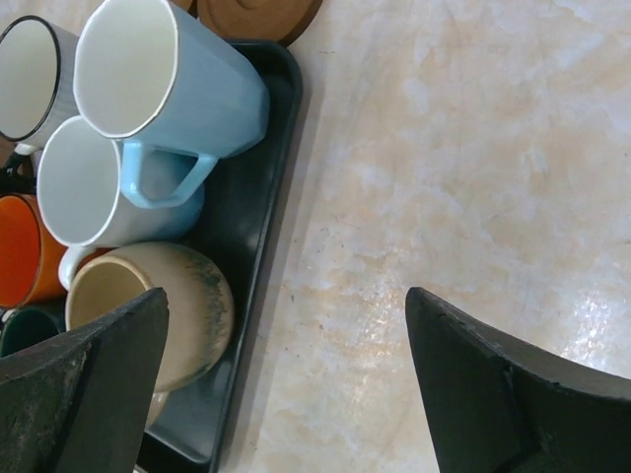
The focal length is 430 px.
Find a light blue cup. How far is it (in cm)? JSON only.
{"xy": [171, 94], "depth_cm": 22.0}
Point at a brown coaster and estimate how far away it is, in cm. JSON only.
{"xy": [275, 20], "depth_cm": 31.0}
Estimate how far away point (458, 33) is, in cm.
25.7
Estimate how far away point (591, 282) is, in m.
0.22
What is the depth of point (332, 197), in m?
0.29
